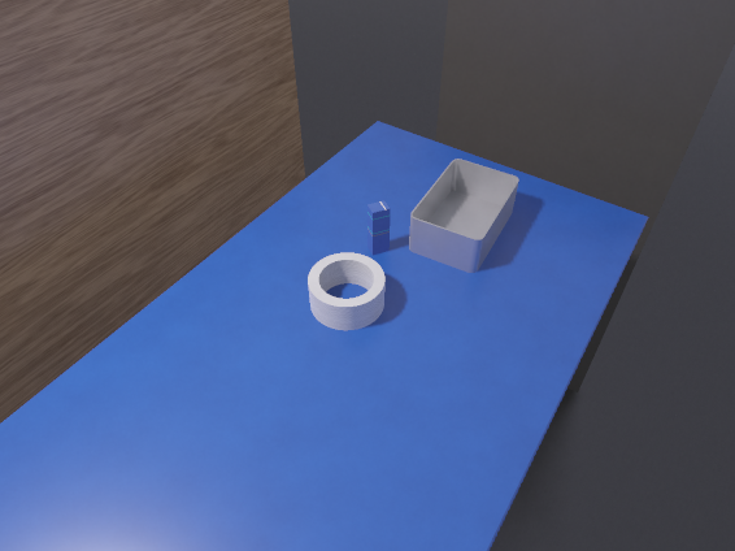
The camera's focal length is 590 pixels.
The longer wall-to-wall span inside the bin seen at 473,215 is 17.5 centimetres.
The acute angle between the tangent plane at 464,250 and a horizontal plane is 90°.
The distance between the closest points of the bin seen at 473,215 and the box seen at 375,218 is 3.2 centimetres.
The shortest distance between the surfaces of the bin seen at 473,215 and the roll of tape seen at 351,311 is 9.2 centimetres.
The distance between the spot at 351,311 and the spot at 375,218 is 16.0 centimetres.
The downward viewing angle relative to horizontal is 45°.
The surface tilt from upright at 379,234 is 0°.
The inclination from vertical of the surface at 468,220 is 90°.
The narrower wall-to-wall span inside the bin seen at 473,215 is 11.2 centimetres.
